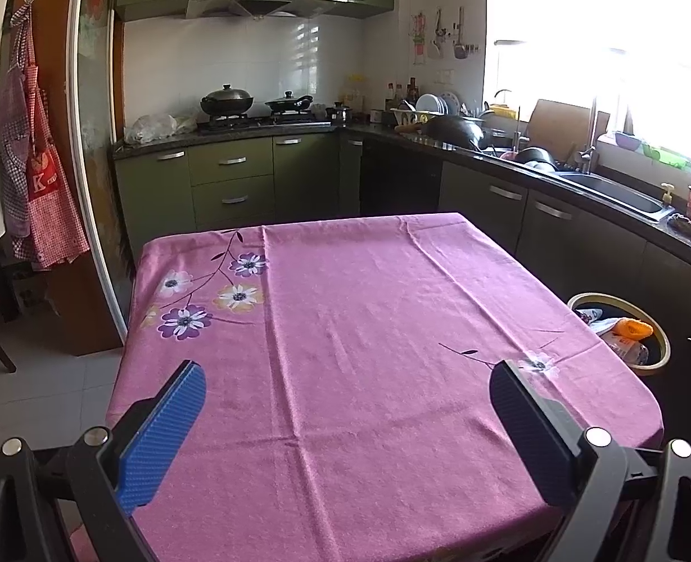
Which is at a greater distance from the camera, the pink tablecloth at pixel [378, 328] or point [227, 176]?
Point [227, 176]
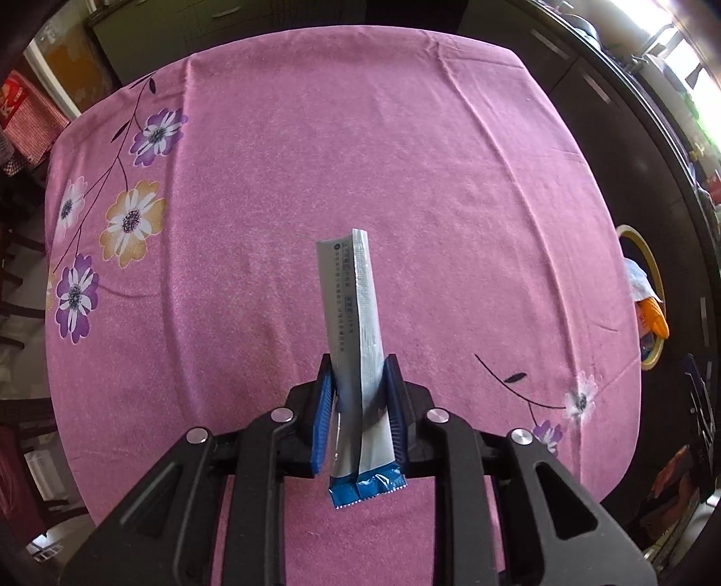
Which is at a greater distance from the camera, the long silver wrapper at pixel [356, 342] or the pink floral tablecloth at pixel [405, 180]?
The pink floral tablecloth
